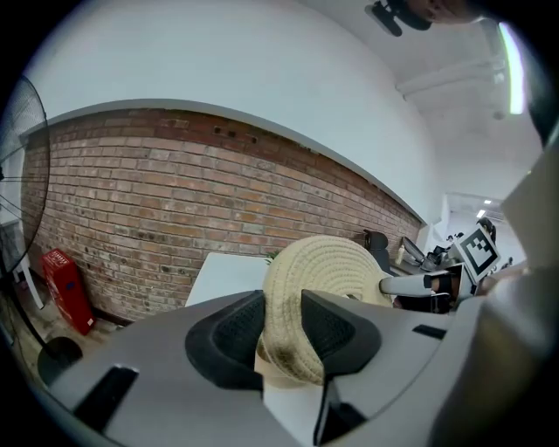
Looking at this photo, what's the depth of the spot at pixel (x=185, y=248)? Looks like 60.5 centimetres.
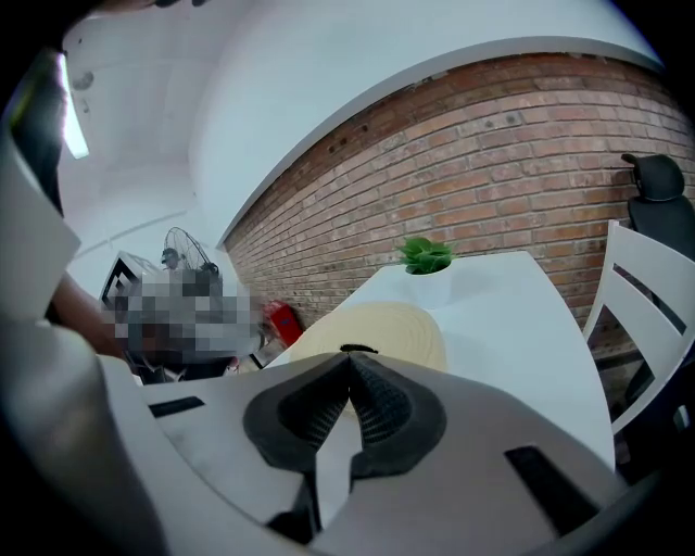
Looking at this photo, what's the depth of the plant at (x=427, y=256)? Looks like 32.1 centimetres.
